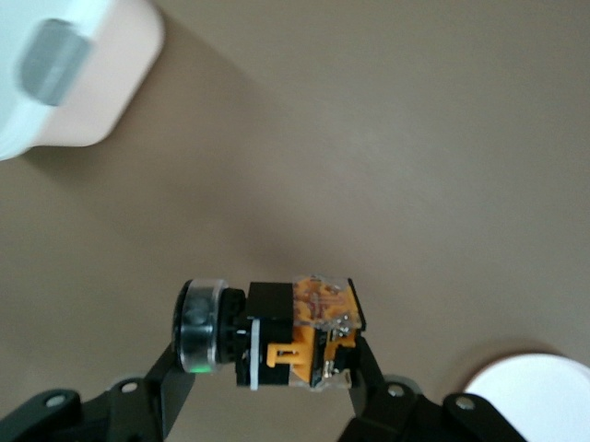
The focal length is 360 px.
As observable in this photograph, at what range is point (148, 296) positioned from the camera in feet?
1.532

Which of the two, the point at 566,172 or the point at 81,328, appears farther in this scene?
the point at 81,328

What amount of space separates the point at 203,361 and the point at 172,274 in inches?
14.20

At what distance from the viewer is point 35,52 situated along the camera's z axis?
0.304 meters

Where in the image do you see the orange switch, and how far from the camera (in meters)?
(277, 336), 0.118 meters

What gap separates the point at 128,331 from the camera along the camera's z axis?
18.72 inches

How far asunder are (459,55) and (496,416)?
403 millimetres

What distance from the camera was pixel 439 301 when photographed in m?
0.428

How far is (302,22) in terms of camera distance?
41.0 centimetres

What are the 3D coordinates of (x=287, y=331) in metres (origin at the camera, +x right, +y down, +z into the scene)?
(-0.003, 0.036, 0.118)

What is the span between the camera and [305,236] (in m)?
0.436

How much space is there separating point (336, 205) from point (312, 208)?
0.029 m

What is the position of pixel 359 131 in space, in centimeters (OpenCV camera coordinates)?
(7.3, -10.7, 41.6)

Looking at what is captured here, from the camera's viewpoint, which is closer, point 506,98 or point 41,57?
point 41,57

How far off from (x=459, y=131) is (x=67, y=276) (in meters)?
0.530

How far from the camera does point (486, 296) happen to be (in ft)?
1.384

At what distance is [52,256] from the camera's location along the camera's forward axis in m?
0.476
